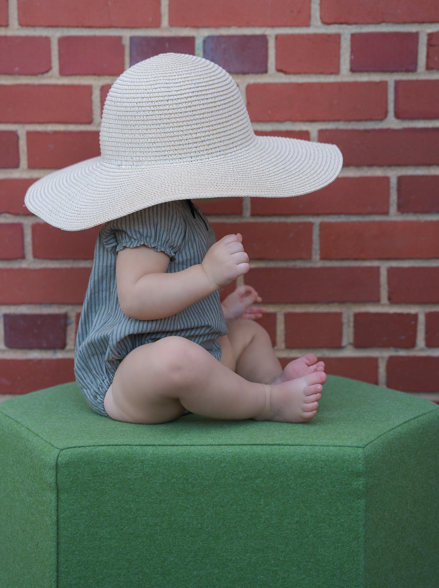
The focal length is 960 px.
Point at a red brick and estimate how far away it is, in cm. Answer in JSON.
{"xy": [318, 100], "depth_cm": 140.8}
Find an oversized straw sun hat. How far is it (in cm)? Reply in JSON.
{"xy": [177, 149], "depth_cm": 114.4}
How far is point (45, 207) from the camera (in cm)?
118.0
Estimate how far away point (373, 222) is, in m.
1.43
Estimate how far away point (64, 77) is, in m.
1.40
